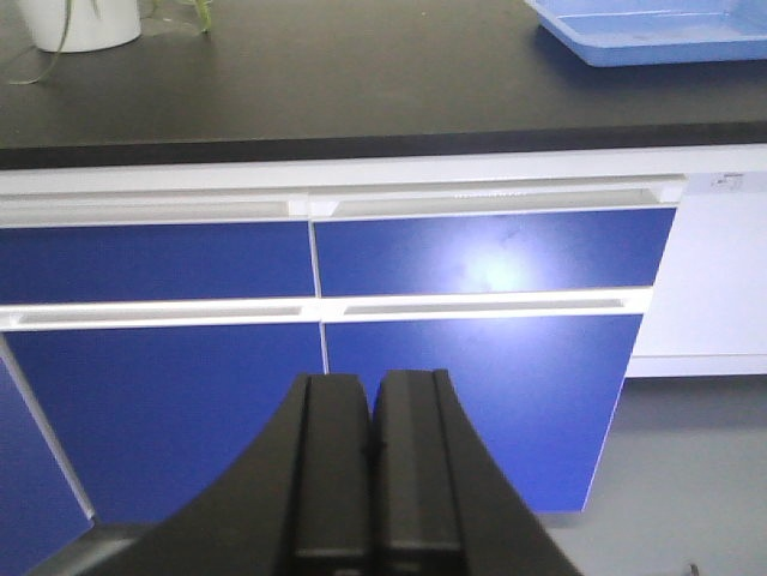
physical length of the blue drawer fronts - 0.367 metres
range to the blue drawer fronts - 0.636 metres
